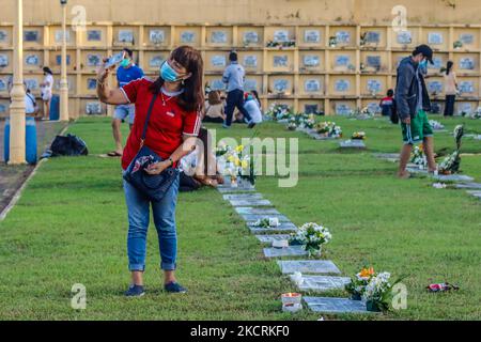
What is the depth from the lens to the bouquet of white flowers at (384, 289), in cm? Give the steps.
Opposite edges: (387, 271), (372, 311)
True size across the view ~ 25.5 cm
Apparent size = sqrt((387 - 372)**2 + (311 - 271)**2) = 43 px
Focal length ~ 1290 px
Depth = focal length * true size / apparent size = 1290 * 25.5 / 43 = 765.0 cm
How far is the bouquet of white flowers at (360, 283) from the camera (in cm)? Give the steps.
Opposite edges: (370, 266), (351, 298)
True size across the view ~ 22.8 cm
Apparent size = sqrt((370 - 351)**2 + (298 - 266)**2) = 37 px
Depth = focal length * true size / apparent size = 1290 * 22.8 / 37 = 794.9 cm
